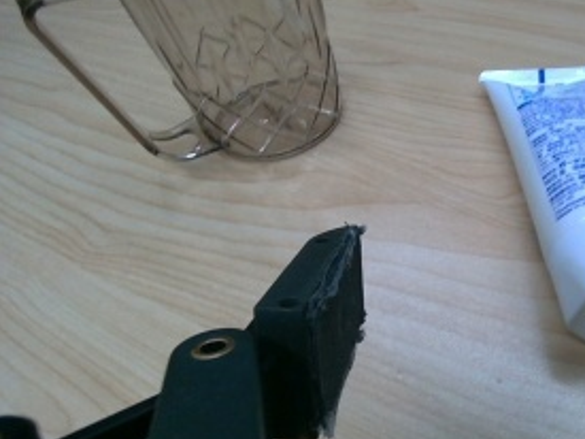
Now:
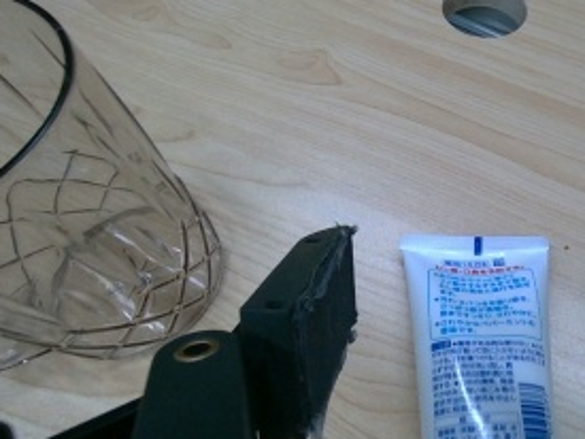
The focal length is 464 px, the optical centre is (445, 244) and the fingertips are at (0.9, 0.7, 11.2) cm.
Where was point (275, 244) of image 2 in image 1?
[379, 94]
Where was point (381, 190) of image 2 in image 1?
[457, 60]
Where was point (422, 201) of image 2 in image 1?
[489, 63]
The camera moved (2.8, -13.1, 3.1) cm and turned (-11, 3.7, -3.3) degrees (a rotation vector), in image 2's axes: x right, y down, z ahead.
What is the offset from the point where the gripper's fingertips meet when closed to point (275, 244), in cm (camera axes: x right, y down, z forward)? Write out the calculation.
Match in image 1: (379, 94)
Lens distortion: small
With the camera's turn undone = (379, 94) rotated by (11, -3.7, 3.3) degrees = (353, -20)
Parallax in y = -20 − 244 = -264 px
Pixels from centre = -20 − 244 = -264 px
Depth = (focal length × move down − pixels from centre × move ahead) / parallax = (464 × (-13.1) − (-264) × 3.1) / (-264) = (-6078.4 − (-818.4)) / (-264) = -5260 / (-264) = 19.9 cm
Right of the camera = (x − centre x) × depth / focal length = (275 − 445) × 19.9 / 464 = -7.3 cm
Down from the camera = (y − centre y) × depth / focal length = (244 − 244) × 19.9 / 464 = 0.0 cm
Offset = (right, down, depth) − fingertips = (-7.3, 0.0, 19.9) − (0.9, 0.7, 11.2) = (-8.2, -0.7, 8.7) cm
If I closed now, would that point be between the fingertips? no
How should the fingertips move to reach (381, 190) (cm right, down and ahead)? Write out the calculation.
Match in image 1: (457, 60)
Lens distortion: small
With the camera's turn undone = (457, 60) rotated by (11, -3.7, 3.3) degrees = (441, -53)
Parallax in y = -53 − 190 = -243 px
Pixels from centre = -53 − 244 = -297 px
Depth = (focal length × move down − pixels from centre × move ahead) / parallax = (464 × (-13.1) − (-297) × 3.1) / (-243) = (-6078.4 − (-920.7)) / (-243) = -5157.7 / (-243) = 21.2 cm
Right of the camera = (x − centre x) × depth / focal length = (381 − 445) × 21.2 / 464 = -2.9 cm
Down from the camera = (y − centre y) × depth / focal length = (190 − 244) × 21.2 / 464 = -2.5 cm
Offset = (right, down, depth) − fingertips = (-2.9, -2.5, 21.2) − (0.9, 0.7, 11.2) = (-3.8, -3.2, 10.0) cm
If I closed now, would that point be between the fingertips? no
